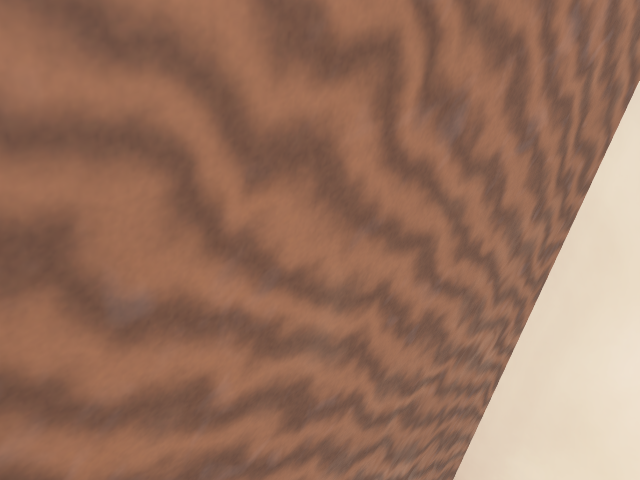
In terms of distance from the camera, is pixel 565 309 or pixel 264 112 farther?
pixel 565 309

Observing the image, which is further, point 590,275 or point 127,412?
point 590,275

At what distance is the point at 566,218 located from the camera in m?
0.61

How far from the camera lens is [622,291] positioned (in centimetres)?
75.4

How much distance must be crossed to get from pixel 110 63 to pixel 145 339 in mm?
94

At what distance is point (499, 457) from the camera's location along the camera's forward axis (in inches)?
40.58

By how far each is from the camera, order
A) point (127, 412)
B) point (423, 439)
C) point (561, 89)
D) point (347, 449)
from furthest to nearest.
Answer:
1. point (423, 439)
2. point (347, 449)
3. point (561, 89)
4. point (127, 412)

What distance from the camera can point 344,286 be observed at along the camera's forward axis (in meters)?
0.29

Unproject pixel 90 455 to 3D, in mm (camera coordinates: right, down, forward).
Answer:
(-78, 73, 205)

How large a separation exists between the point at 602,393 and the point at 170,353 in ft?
2.58

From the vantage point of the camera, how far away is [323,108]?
206mm

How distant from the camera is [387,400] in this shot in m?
0.45

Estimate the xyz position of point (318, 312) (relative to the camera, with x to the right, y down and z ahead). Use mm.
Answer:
(-1, 34, 284)

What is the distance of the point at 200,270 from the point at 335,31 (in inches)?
3.47

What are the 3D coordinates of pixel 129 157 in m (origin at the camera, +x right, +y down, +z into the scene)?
(-0.048, -0.021, 0.154)

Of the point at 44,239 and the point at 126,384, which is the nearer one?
the point at 44,239

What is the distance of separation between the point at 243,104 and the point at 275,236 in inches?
2.41

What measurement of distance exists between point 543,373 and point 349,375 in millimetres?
629

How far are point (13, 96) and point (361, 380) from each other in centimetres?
29.6

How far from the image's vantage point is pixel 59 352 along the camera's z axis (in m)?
0.17

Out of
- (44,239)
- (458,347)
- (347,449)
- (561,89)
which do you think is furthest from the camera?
(458,347)

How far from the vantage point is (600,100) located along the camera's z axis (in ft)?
1.57

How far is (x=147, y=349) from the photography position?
19.9 centimetres
